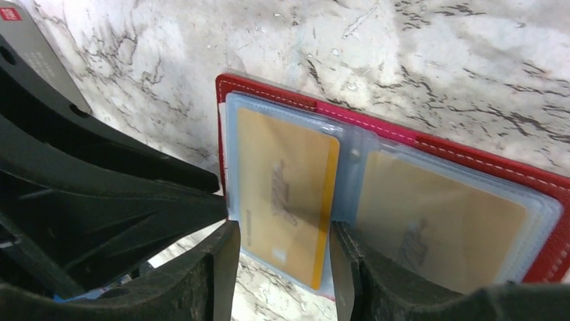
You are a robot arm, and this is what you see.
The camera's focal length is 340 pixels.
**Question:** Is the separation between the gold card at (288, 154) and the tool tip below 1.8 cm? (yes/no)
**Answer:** no

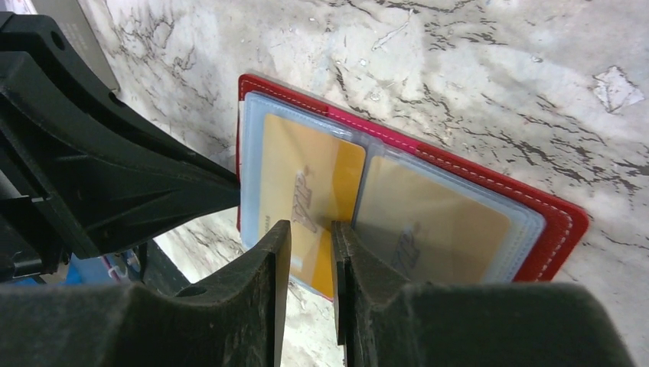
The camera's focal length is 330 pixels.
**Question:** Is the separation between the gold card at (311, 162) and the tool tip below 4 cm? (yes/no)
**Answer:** yes

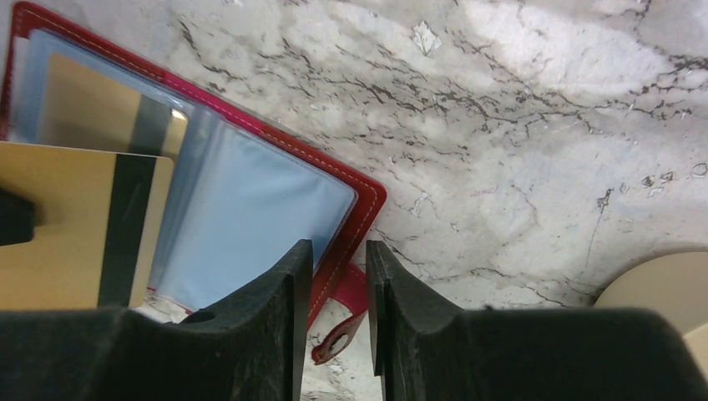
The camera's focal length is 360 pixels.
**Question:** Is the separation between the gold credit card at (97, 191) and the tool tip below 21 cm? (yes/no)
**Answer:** yes

